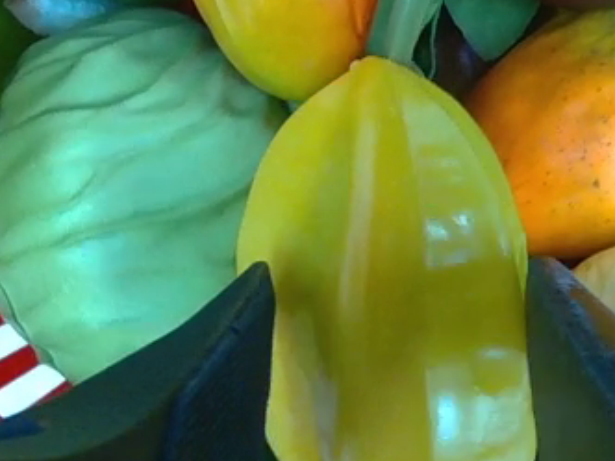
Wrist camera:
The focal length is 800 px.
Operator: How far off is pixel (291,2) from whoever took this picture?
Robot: Approximately 5.5 inches.
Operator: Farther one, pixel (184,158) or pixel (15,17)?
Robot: Pixel (15,17).
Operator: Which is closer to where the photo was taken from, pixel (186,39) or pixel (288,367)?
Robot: Pixel (288,367).
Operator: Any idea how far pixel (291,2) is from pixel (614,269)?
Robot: Approximately 3.2 inches.
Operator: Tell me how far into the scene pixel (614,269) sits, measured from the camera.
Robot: Approximately 6.1 inches.
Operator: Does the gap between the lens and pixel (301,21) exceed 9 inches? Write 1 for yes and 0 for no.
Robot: 0
